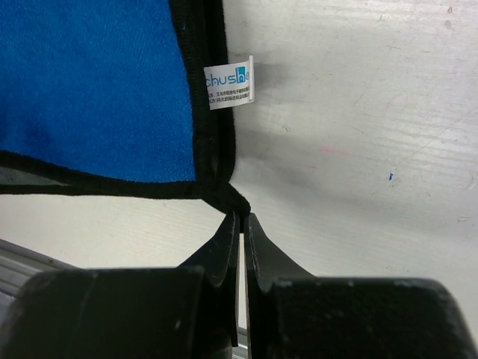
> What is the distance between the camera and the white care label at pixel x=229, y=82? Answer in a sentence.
The distance between the lens and the white care label at pixel x=229, y=82 is 13.9 centimetres.
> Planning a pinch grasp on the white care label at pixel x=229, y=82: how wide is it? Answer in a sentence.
A grasp on the white care label at pixel x=229, y=82 requires a jaw opening of about 2.2 centimetres.
